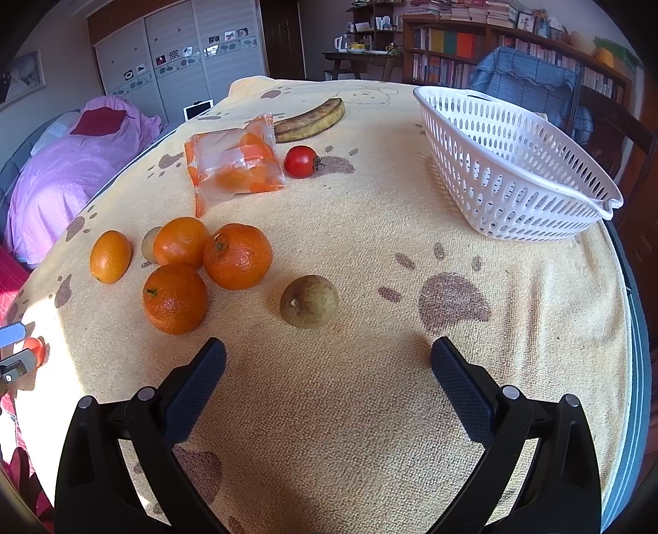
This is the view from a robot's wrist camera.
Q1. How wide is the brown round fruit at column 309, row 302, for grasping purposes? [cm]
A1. 2.8

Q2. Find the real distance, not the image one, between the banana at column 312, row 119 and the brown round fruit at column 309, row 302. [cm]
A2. 22.1

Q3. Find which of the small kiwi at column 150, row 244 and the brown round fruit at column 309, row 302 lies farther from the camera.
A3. small kiwi

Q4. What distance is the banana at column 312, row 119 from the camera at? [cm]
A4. 24.3

